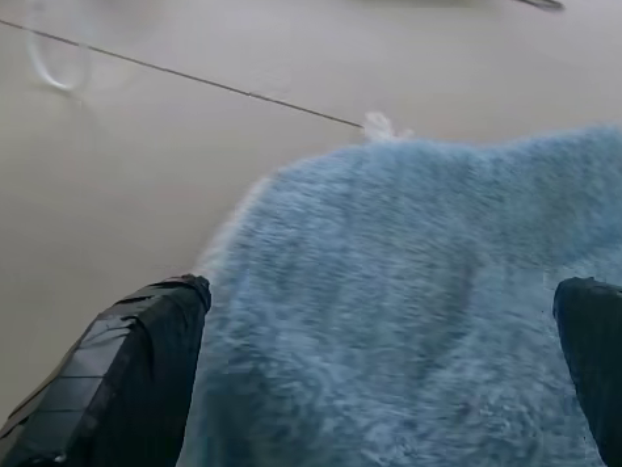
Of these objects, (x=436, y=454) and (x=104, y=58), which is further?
(x=104, y=58)

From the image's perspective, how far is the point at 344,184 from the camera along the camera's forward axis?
0.489ft

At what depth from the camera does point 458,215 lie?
0.138m

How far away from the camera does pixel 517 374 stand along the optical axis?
10.4cm

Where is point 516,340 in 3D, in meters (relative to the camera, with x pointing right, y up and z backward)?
(0.045, -0.024, -0.112)

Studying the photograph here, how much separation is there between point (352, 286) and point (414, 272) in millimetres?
17

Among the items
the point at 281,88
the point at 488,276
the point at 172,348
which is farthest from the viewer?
the point at 281,88

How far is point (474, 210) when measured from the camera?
14.1 cm

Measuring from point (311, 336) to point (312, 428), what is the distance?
19 millimetres

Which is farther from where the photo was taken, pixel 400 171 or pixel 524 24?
pixel 524 24

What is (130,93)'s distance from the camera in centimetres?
25.6

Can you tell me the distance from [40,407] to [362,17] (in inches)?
11.85

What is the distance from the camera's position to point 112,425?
0.200ft

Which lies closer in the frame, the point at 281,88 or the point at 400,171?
the point at 400,171

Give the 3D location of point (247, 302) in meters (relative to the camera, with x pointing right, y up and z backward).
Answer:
(-0.013, -0.014, -0.109)

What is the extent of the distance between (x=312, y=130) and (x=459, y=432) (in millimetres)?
164

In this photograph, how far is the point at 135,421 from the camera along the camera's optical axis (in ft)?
0.218

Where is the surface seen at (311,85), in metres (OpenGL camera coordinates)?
(0.001, 0.073, -0.259)

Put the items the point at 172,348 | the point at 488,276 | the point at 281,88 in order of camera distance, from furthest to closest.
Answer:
1. the point at 281,88
2. the point at 488,276
3. the point at 172,348

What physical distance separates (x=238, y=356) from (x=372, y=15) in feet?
0.888

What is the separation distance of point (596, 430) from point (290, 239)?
75mm

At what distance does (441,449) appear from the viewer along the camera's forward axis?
94 millimetres

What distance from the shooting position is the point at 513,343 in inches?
4.36
